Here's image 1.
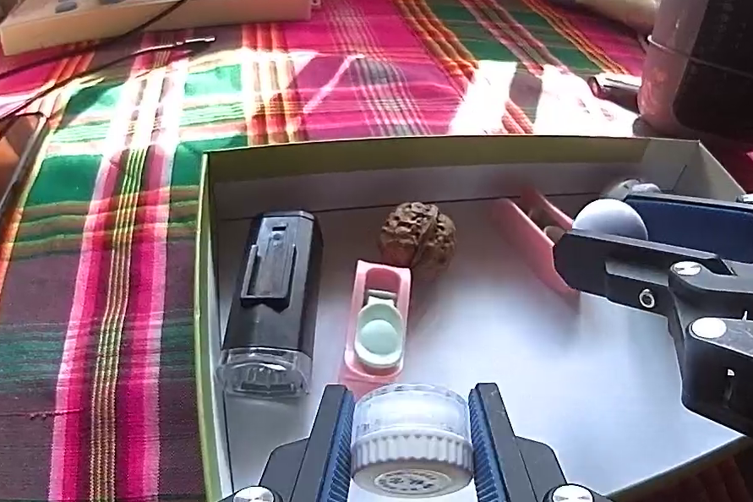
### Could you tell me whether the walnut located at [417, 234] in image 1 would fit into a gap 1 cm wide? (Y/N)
N

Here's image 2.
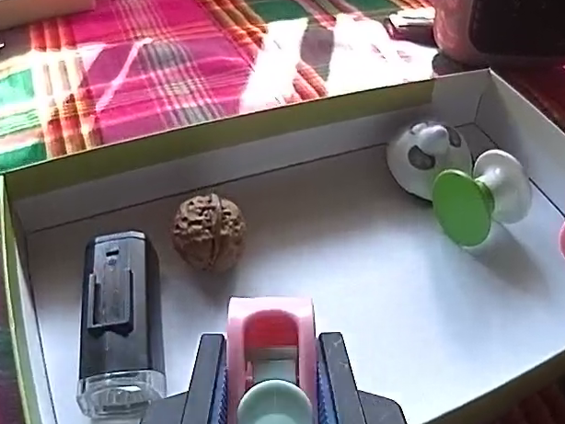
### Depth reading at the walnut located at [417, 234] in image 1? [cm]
18.0

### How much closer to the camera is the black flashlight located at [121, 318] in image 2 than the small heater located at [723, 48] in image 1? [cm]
7.8

